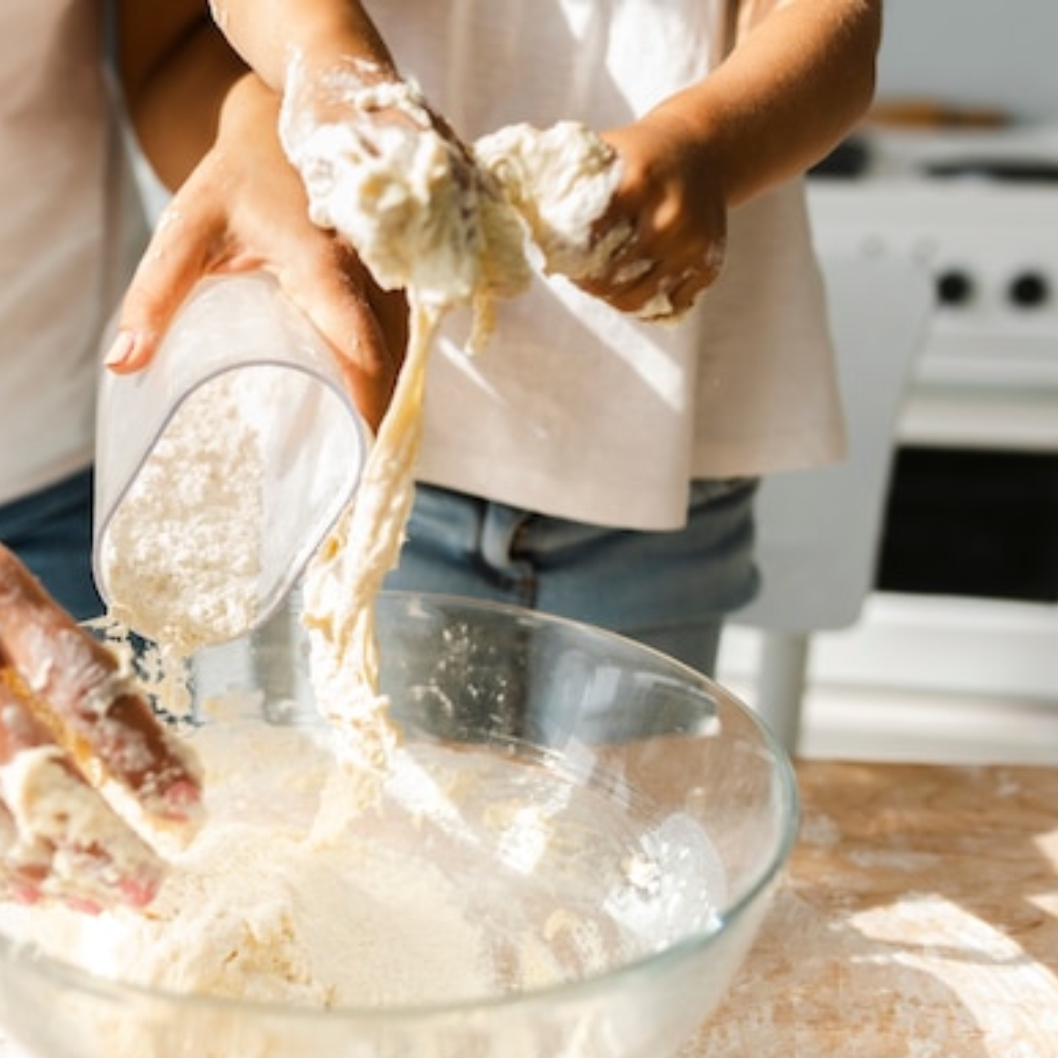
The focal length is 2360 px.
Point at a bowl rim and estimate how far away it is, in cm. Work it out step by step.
Pixel: (436, 1010)
Opposite edges: (1, 952), (796, 805)
Apparent span = √((796 − 1)² + (952 − 805)²) = 808 px
Real span ≈ 21.7 cm
Depth = focal length × real span ÷ apparent span = 2360 × 21.7 ÷ 808 = 63.4 cm
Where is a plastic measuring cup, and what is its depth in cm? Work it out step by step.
Pixel: (220, 466)
Opposite edges: (165, 641), (274, 282)
Apparent span = √((274 − 165)² + (641 − 282)²) = 375 px
Real span ≈ 12.2 cm
Depth = focal length × real span ÷ apparent span = 2360 × 12.2 ÷ 375 = 76.8 cm
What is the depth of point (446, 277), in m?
0.663
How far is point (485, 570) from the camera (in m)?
0.933
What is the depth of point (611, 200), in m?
0.691
